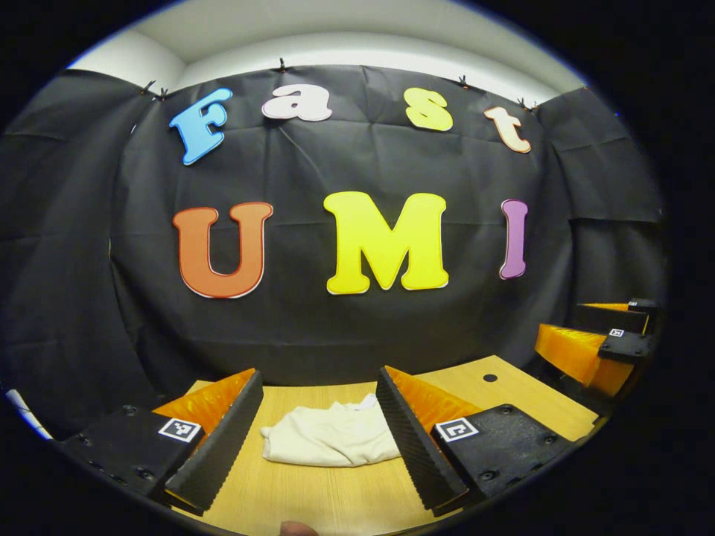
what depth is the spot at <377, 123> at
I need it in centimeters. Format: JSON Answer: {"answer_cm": 54.8}
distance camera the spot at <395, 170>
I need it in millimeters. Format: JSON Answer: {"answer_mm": 569}
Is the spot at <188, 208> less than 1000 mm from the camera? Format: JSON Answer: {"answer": true}
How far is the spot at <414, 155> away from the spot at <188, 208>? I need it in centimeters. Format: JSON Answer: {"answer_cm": 62.2}
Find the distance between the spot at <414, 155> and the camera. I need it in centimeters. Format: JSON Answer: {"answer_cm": 57.4}
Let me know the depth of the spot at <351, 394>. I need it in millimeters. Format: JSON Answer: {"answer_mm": 592}
